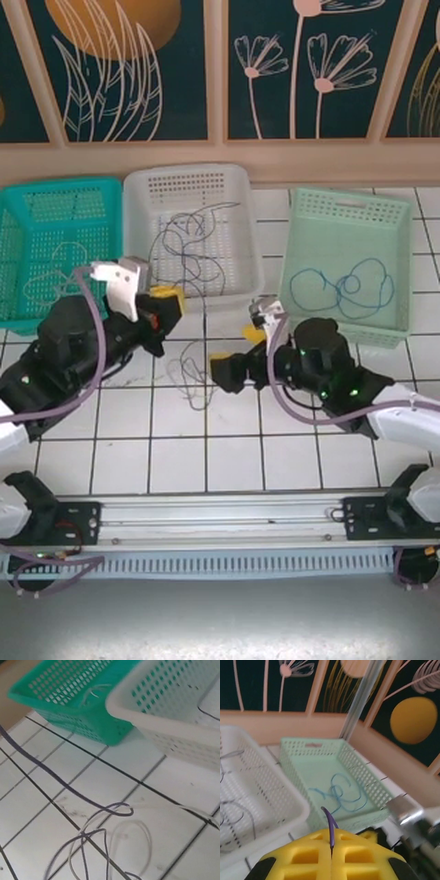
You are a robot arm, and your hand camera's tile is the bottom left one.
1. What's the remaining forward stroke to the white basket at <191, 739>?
about 12.1 cm
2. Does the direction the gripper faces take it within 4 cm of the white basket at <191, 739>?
nope
